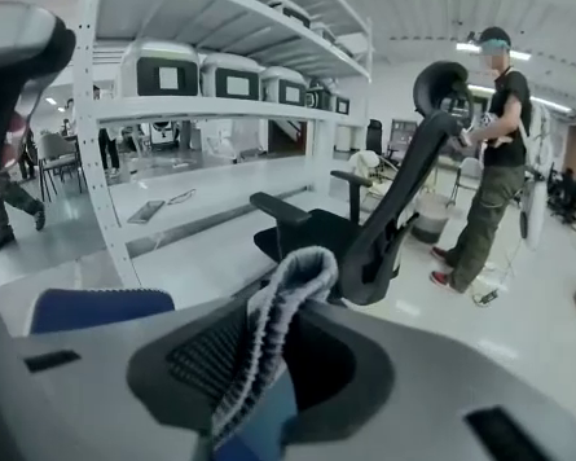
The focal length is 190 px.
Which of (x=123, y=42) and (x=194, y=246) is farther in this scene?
(x=194, y=246)

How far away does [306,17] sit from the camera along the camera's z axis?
0.750 metres

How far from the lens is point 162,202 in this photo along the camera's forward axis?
25.38 inches

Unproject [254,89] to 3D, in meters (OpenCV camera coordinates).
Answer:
(-0.150, -0.665, 0.774)

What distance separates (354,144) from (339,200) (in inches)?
153.68

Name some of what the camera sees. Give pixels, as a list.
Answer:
- ribbed cuff (285, 301)

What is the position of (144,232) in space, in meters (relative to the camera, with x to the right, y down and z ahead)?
(-0.446, 0.019, 0.522)

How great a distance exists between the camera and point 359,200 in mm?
1037

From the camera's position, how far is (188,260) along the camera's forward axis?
42.64 inches

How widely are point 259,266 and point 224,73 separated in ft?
3.304

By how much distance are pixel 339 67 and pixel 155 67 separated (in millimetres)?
1365

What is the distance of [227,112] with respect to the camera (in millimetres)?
574

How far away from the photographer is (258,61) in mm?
1136

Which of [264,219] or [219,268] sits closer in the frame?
[219,268]

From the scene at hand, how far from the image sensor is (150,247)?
1112 millimetres

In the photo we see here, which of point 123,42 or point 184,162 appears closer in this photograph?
point 123,42

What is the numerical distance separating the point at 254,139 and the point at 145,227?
1.762 meters

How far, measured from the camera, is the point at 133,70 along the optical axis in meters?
0.390
